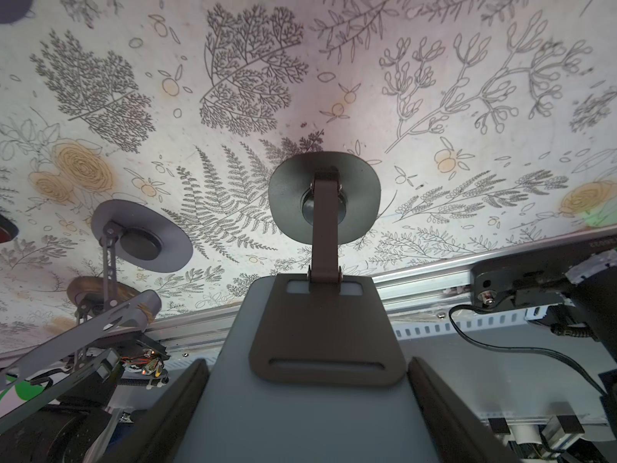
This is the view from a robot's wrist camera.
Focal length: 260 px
The photo places point (498, 188) at a depth of 0.18 meters.
Point (476, 224) appears at a camera distance of 0.20 meters.
Point (263, 248) and point (476, 224) are 0.18 meters apart.
Between point (296, 207) and point (415, 25), the more distant from the lens is point (296, 207).
A straight line from point (296, 207) to point (415, 25) would be 0.12 meters long.
Point (71, 104) lies at roughly 0.16 meters from the camera.
